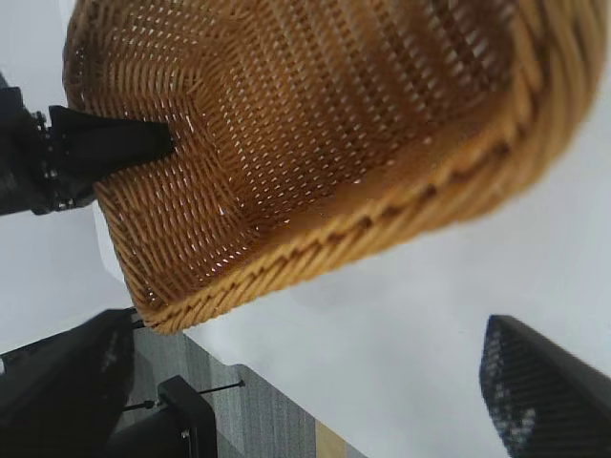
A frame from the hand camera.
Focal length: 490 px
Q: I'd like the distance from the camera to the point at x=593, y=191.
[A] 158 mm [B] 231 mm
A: B
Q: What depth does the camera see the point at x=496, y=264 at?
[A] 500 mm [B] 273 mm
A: B
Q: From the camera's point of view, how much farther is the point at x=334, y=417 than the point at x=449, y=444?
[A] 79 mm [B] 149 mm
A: A
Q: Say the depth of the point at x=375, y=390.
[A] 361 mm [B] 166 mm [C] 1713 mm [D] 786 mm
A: A
